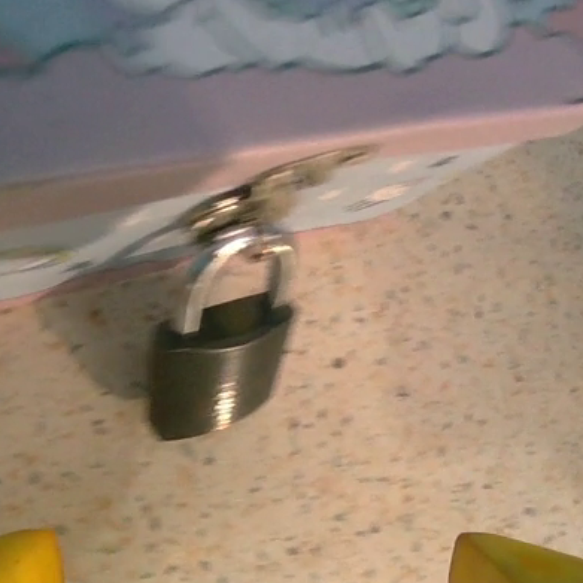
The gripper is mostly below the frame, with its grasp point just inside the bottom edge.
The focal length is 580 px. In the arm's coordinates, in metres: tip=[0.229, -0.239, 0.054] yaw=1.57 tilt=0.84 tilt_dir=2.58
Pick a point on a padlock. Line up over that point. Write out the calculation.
Padlock: pixel (218, 355)
Going straight down, the gripper lands at: (155, 537)
Error right in the picture ≈ 0.001 m
Error up in the picture ≈ 0.037 m
Picture right, in the arm's axes = (cos(yaw), sin(yaw)) = (cos(1.57), sin(1.57)) = (0.001, 1.000)
Picture up, in the arm's axes = (-sin(yaw), cos(yaw)) = (-1.000, 0.001)
Move = error right × picture right + error up × picture up = 0.001 × (0.001, 1.000) + 0.037 × (-1.000, 0.001) = (-0.037, 0.001) m
Goal = tip + move = (0.229, -0.239) + (-0.037, 0.001) = (0.192, -0.238) m
Length of the move = √((-0.037)² + 0.001²) = 0.037 m
Lined up to begin with (within 0.02 m)? 0.037 ≥ 0.02, so no
